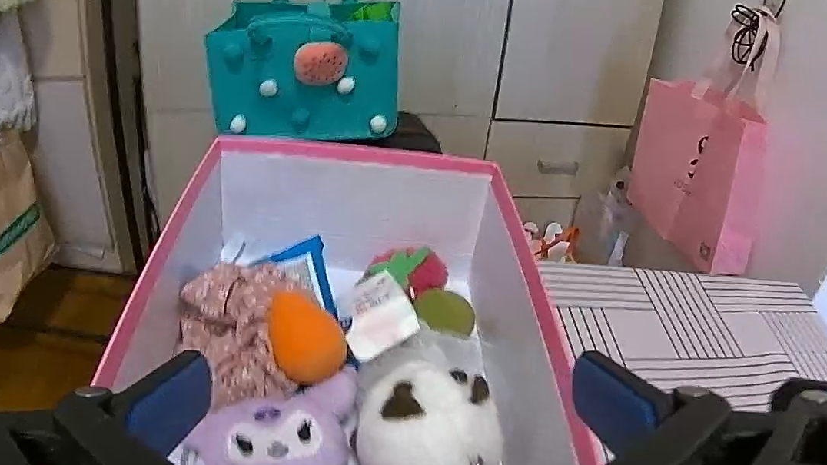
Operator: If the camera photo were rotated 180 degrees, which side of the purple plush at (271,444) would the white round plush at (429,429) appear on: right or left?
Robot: Left.
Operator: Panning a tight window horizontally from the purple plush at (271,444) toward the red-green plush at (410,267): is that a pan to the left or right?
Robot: Right.
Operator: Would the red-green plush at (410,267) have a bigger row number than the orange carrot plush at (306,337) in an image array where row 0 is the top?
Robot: No.
